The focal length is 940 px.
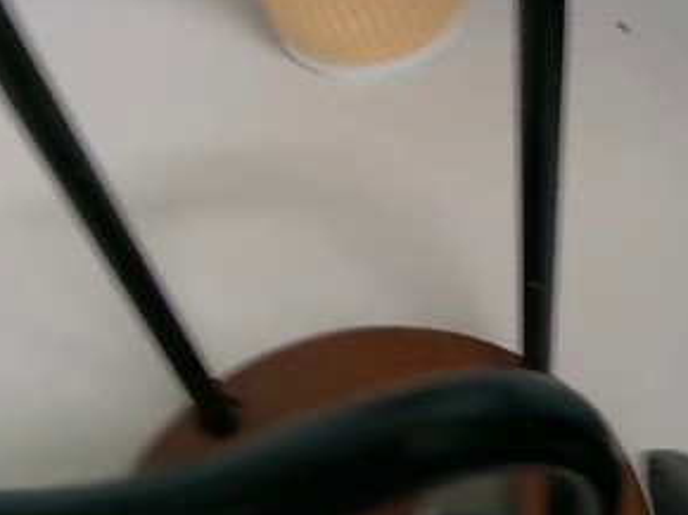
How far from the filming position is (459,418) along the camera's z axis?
0.203 ft

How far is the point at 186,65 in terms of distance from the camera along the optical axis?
263mm

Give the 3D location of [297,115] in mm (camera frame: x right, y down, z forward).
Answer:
(-11, -36, 248)

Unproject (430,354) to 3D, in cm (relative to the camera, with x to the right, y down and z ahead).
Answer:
(1.8, 2.1, 19.7)

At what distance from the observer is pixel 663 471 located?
0.272 ft

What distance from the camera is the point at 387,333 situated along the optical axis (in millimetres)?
202

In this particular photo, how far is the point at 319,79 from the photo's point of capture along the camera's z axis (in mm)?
255

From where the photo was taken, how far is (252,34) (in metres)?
0.267

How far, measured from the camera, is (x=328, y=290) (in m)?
0.214

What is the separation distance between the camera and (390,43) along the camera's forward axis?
252mm

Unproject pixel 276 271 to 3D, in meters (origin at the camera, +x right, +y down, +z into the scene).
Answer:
(-0.015, 0.004, 0.219)

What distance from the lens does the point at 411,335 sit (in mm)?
201
